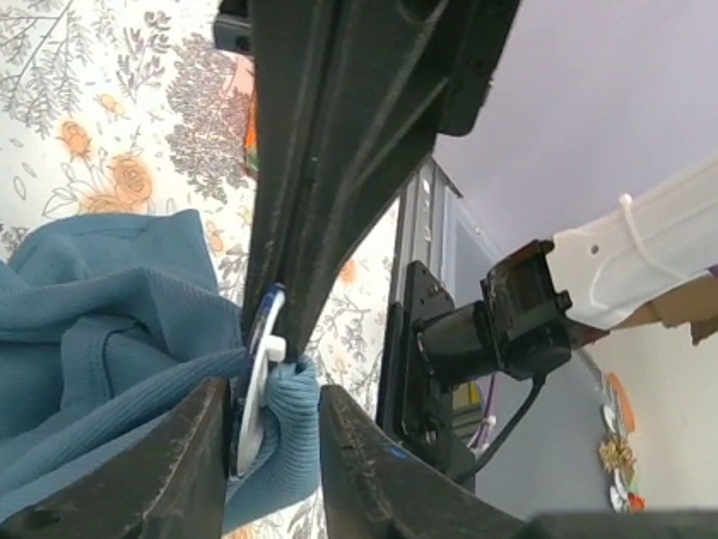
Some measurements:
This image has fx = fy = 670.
Prompt: Give the depth of the point at (578,17) relative to the camera. (Unit: cm) Just the number.
Response: 68.3

Prompt: If you stretched a string from the point at (38,408) straight to the point at (700,442), how long would it be (cm)? Just the number.
Response: 267.6

Prompt: What's the depth of the point at (105,279) in this frame (cm)? Just the number.
Response: 26.3

